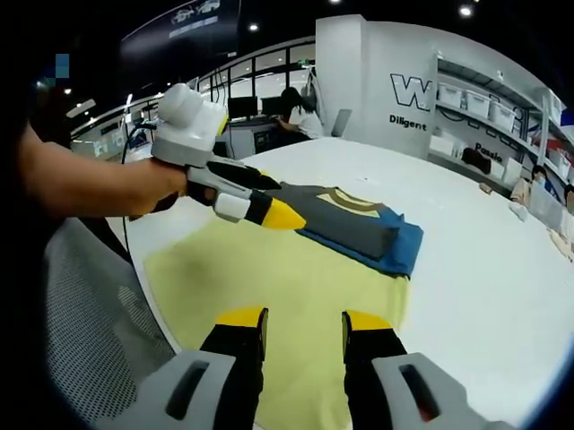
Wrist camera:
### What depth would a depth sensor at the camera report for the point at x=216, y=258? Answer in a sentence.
It's roughly 272 mm from the lens.

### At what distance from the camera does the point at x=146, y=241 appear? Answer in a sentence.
The point at x=146, y=241 sits about 300 mm away.

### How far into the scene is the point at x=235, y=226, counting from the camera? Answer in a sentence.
The depth is 343 mm.

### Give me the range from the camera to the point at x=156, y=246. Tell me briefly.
Close to 289 mm.

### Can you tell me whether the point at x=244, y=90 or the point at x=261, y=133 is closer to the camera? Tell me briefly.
Should be the point at x=261, y=133.

